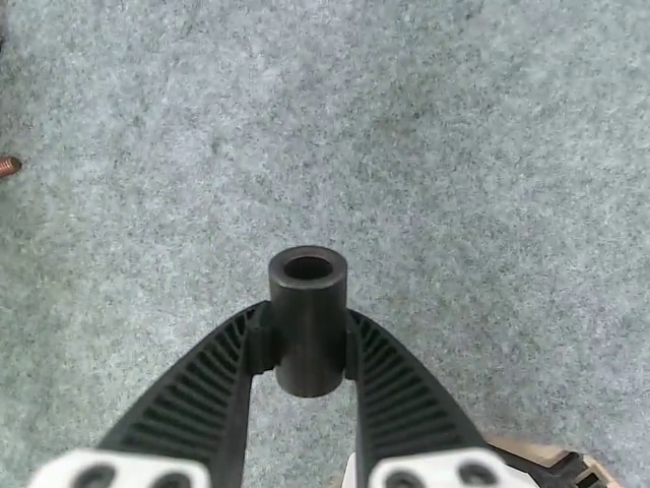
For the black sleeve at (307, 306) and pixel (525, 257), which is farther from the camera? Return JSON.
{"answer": "pixel (525, 257)"}

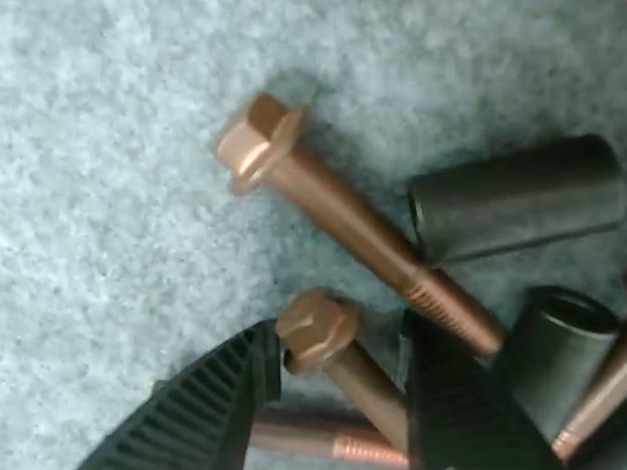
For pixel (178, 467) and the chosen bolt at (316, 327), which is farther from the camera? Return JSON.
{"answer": "chosen bolt at (316, 327)"}

